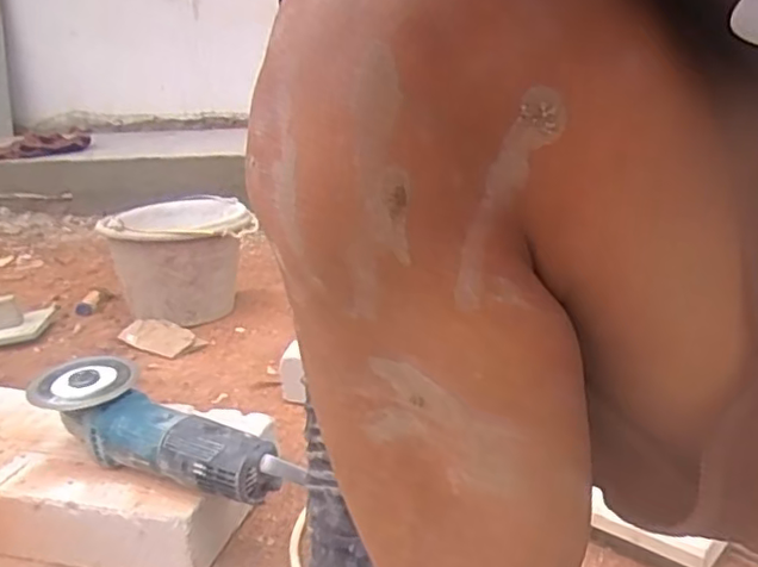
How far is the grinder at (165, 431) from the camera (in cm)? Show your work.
Opposite edges: (41, 374), (265, 498)
Actual size ≈ 24.3 cm
Size in pixels = √((265 - 41)² + (498 - 374)²) = 256 px
Focal length ≈ 700 px
Distance = focal length · actual size / size in pixels = 700 · 24.3 / 256 = 66.4 cm
